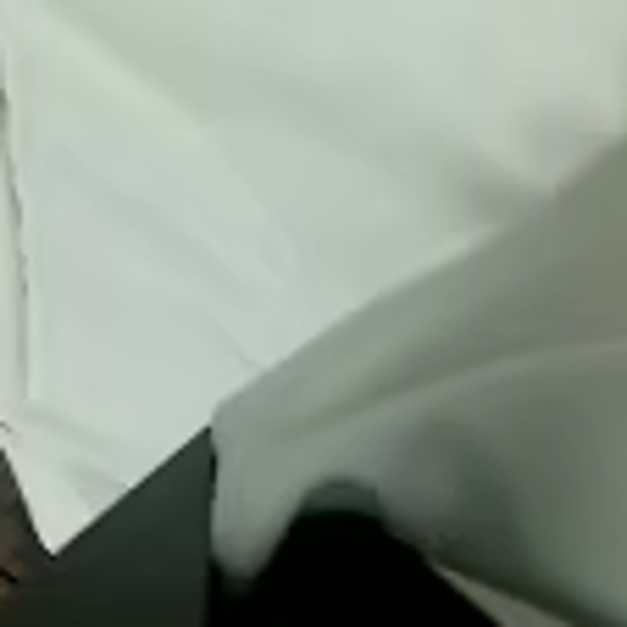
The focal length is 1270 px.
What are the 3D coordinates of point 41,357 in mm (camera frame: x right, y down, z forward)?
(-110, 18, 510)

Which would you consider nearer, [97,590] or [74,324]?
[97,590]

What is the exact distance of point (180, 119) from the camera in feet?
1.091

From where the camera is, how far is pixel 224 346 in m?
0.407

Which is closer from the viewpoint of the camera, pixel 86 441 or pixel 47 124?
pixel 47 124

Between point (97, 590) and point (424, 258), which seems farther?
point (424, 258)

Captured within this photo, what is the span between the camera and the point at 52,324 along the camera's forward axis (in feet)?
1.583

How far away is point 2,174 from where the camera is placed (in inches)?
16.62

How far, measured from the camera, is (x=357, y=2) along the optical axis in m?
0.270

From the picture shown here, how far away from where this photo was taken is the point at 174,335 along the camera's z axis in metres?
0.425

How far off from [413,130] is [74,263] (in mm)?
184

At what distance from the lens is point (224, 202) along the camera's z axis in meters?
0.349

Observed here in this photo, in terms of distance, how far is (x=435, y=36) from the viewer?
26.4 centimetres

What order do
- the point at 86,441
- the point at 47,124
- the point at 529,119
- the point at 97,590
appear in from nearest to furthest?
the point at 97,590, the point at 529,119, the point at 47,124, the point at 86,441

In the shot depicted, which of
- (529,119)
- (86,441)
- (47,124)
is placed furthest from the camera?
(86,441)

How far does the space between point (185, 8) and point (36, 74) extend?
8.7cm

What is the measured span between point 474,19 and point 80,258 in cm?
21.1

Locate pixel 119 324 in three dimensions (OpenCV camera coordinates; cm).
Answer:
(-6.9, 0.4, 44.5)

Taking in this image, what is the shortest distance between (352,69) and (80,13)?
0.300ft

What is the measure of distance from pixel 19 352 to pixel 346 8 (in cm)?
29.0

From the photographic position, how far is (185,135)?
337 millimetres

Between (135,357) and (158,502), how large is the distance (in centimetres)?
29.0

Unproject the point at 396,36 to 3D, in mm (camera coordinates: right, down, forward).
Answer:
(18, -59, 270)
